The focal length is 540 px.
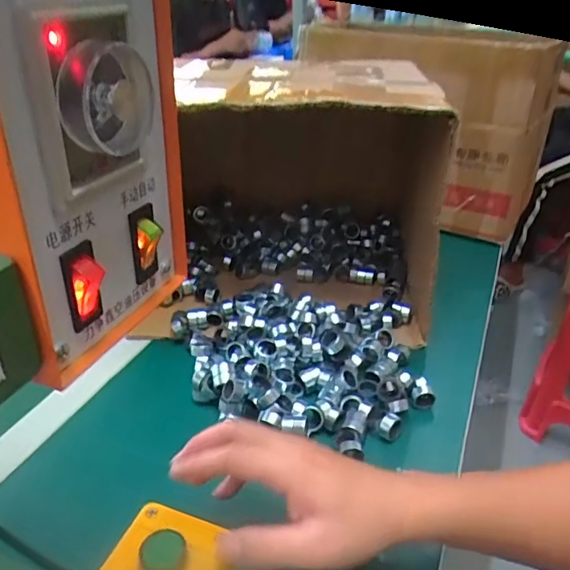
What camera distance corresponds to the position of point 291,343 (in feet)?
1.75

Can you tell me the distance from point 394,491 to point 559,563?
0.13 metres

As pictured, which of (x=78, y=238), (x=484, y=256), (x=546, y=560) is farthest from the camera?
(x=484, y=256)

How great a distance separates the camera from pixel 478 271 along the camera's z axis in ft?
2.75

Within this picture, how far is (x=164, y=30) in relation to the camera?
0.629 feet

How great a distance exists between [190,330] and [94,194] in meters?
0.43

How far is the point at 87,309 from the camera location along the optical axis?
0.19m

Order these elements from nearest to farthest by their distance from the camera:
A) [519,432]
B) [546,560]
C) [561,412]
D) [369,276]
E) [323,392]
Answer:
[546,560] → [323,392] → [369,276] → [561,412] → [519,432]

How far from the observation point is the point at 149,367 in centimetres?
59.4

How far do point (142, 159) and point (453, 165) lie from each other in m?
0.67

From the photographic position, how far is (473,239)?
0.84 m

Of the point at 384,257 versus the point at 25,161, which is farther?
the point at 384,257

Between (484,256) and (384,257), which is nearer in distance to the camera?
(384,257)

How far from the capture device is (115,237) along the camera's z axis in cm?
19.9

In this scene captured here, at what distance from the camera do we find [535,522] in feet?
1.14

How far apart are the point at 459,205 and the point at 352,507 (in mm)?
614

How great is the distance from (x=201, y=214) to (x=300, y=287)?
0.593 ft

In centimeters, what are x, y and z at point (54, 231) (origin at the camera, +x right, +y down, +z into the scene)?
(-7.1, -1.7, 16.6)

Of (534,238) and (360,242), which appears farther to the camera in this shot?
(534,238)

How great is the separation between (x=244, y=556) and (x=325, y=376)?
239mm

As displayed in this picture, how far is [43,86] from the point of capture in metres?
0.15

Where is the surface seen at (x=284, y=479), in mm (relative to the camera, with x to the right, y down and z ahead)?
(0, 119, 327)

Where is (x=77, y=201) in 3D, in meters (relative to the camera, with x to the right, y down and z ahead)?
(-0.067, -0.027, 0.173)
